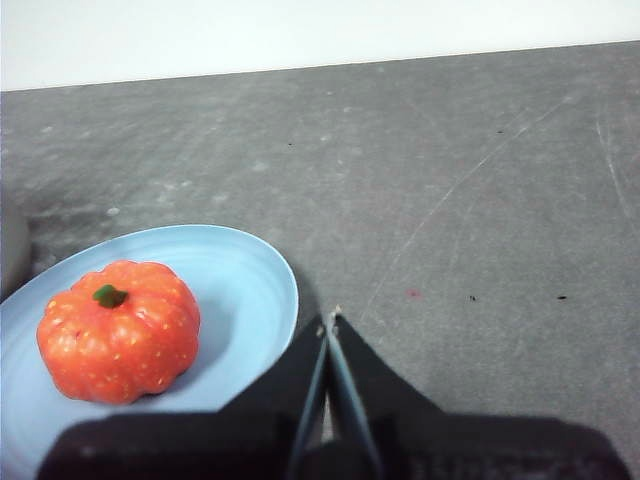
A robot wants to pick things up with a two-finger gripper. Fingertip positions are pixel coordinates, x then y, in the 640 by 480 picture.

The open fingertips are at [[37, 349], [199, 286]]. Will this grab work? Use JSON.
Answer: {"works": true}

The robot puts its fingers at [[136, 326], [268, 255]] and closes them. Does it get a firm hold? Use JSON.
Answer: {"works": false, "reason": "finger_hits_object"}

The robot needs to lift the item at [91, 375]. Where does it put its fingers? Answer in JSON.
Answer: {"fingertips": [[39, 376], [200, 289]]}

